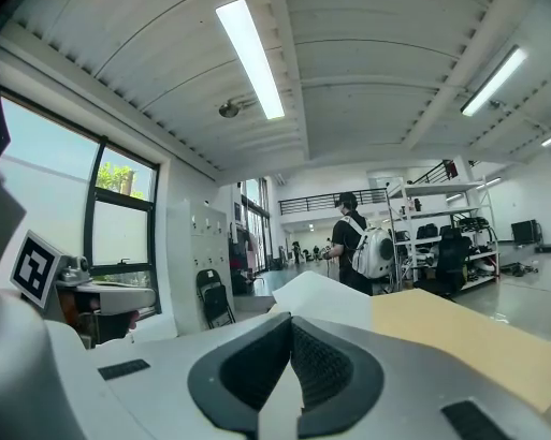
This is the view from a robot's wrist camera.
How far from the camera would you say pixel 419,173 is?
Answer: Roughly 209.4 inches.
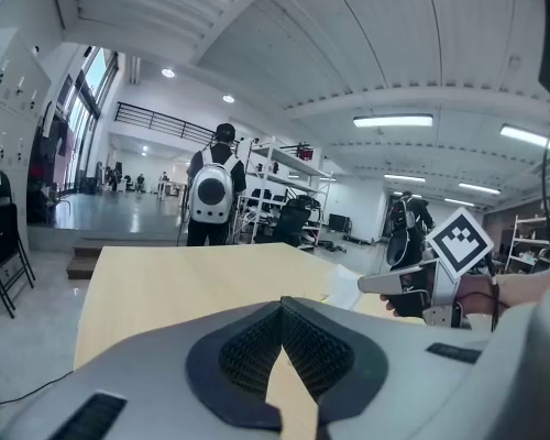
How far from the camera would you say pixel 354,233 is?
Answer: Roughly 210.8 inches.
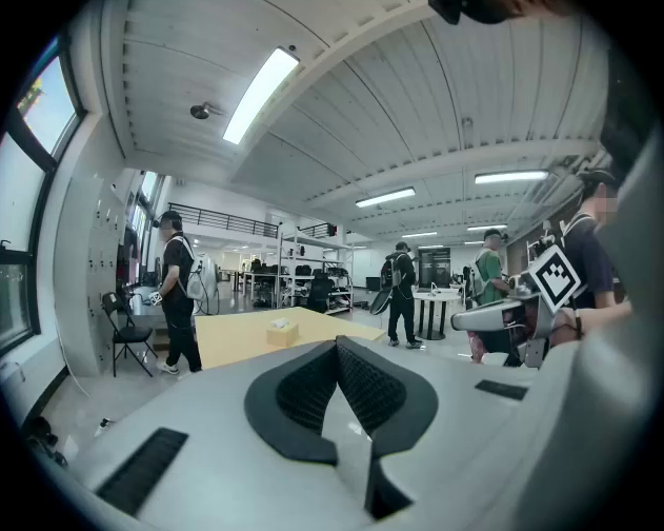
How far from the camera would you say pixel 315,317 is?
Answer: Roughly 51.9 inches.
